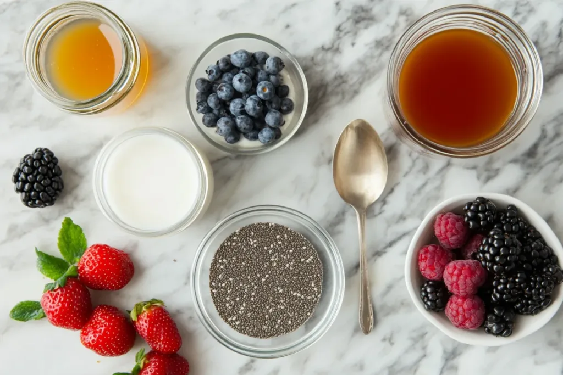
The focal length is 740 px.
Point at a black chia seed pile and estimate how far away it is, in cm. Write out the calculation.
Pixel: (265, 280)
Edge pixels: (249, 335), (281, 226)
Apparent size = √((281 - 249)² + (335 - 226)²) = 114 px
Real size ≈ 7.2 cm
Depth = focal length · real size / apparent size = 740 · 7.2 / 114 = 46.7 cm
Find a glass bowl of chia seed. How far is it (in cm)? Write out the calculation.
Pixel: (276, 295)
Edge pixels: (192, 297), (342, 265)
Apparent size = √((342 - 192)² + (297 - 265)²) = 153 px
Real size ≈ 9.7 cm
Depth = focal length · real size / apparent size = 740 · 9.7 / 153 = 46.9 cm
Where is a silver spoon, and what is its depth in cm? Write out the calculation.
Pixel: (360, 190)
Edge pixels: (357, 119), (366, 334)
Apparent size = √((366 - 357)² + (334 - 119)²) = 215 px
Real size ≈ 13.3 cm
Depth = focal length · real size / apparent size = 740 · 13.3 / 215 = 45.8 cm
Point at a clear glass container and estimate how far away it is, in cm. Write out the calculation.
Pixel: (501, 37)
Edge pixels: (387, 110), (534, 48)
Apparent size = √((534 - 387)² + (110 - 48)²) = 160 px
Real size ≈ 9.1 cm
Depth = focal length · real size / apparent size = 740 · 9.1 / 160 = 42.1 cm
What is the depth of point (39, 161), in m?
0.457
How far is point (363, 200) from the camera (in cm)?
45.8
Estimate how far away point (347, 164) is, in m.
0.457
